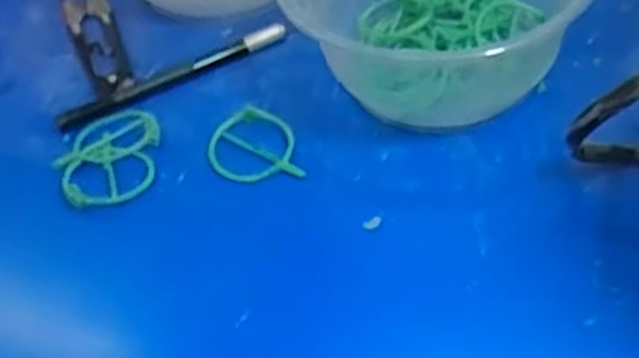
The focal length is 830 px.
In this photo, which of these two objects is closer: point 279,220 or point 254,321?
point 254,321

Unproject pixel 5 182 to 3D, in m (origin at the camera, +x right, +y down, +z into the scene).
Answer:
(-0.130, 0.002, 0.370)

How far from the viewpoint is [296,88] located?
0.397 m

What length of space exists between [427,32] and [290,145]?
0.276ft

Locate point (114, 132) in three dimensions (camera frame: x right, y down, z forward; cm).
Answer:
(-9.0, -2.1, 38.7)

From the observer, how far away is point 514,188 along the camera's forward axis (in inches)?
13.04

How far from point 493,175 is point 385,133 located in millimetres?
54

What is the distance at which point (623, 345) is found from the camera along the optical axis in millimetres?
274

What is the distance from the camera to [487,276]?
30.4cm

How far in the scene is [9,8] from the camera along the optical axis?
0.472 m

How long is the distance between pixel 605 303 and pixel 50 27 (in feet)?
1.037

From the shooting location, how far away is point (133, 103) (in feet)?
1.308

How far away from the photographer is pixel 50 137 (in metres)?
0.392

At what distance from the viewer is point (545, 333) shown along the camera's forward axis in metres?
0.283

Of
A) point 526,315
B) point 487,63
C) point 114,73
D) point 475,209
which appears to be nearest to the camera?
point 526,315

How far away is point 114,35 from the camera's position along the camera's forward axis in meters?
0.441

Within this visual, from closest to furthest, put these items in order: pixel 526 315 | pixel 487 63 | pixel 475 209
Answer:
1. pixel 526 315
2. pixel 475 209
3. pixel 487 63

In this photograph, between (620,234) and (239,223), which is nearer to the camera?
(620,234)

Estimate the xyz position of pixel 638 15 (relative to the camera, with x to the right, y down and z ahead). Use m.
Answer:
(0.158, -0.082, 0.398)

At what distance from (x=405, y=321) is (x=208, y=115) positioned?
14.5 centimetres

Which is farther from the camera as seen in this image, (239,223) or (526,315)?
(239,223)

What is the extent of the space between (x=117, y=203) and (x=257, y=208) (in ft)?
0.188

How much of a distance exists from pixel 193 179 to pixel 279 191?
3.9cm
